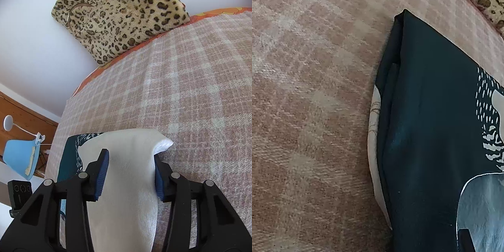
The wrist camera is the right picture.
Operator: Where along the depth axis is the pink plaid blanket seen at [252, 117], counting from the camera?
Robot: About 109 mm from the camera.
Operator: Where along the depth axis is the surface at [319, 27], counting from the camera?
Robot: About 156 mm from the camera.
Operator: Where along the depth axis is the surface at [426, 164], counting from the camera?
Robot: About 140 mm from the camera.
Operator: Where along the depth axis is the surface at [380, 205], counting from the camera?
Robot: About 125 mm from the camera.
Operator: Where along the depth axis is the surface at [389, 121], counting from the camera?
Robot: About 147 mm from the camera.
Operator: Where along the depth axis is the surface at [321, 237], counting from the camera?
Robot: About 102 mm from the camera.
